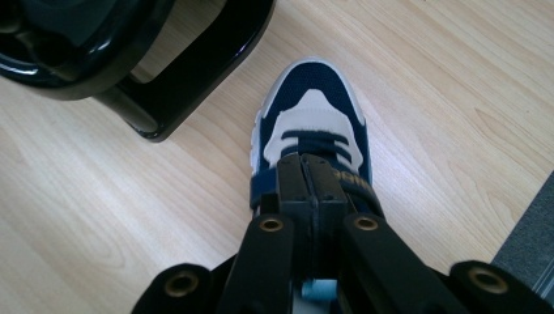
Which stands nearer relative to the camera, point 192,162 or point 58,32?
point 58,32

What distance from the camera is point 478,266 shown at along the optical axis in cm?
5.8

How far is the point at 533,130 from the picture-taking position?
0.247 meters

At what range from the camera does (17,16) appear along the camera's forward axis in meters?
0.107

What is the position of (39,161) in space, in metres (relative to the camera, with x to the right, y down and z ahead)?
(-0.193, 0.004, 0.230)

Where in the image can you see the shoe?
(314, 123)

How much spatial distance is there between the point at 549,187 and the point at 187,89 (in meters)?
0.313

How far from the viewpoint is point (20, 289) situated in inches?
8.37

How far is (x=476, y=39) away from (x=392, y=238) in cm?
28.2

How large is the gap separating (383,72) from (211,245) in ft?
0.684

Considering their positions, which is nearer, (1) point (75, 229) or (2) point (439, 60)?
(1) point (75, 229)

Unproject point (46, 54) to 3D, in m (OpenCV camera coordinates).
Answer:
(-0.099, -0.044, 0.121)

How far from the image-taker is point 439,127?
0.246 m

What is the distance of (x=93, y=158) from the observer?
0.232 meters

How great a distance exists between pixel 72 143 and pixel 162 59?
10.2cm

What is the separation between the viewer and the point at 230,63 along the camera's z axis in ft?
0.789

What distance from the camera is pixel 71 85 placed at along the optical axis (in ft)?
0.446

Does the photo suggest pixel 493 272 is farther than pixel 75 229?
No
